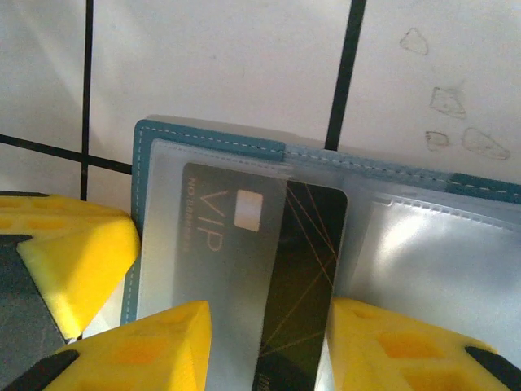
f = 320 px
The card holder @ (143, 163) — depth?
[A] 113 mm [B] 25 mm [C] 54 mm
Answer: A
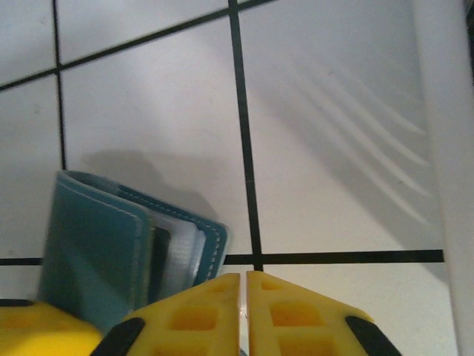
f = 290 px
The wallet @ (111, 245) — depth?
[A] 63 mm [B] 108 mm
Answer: B
